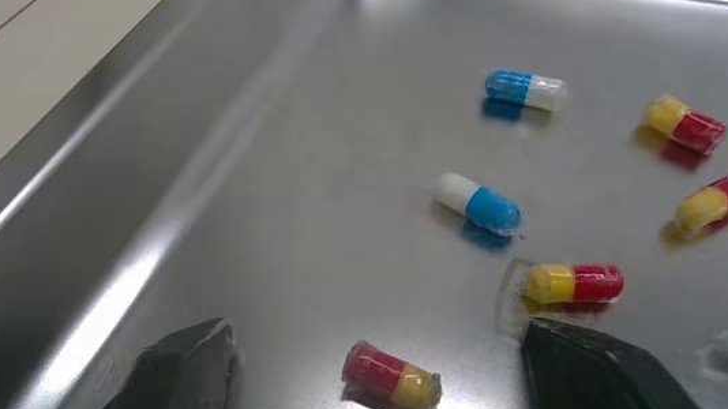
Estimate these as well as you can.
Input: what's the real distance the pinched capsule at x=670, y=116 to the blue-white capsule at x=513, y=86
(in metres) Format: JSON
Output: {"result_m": 0.038}
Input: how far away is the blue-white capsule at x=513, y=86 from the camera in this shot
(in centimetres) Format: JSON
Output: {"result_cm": 14.2}
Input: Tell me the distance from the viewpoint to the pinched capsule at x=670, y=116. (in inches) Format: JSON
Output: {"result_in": 5.2}
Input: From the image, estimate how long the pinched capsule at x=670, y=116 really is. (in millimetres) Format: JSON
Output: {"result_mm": 19}
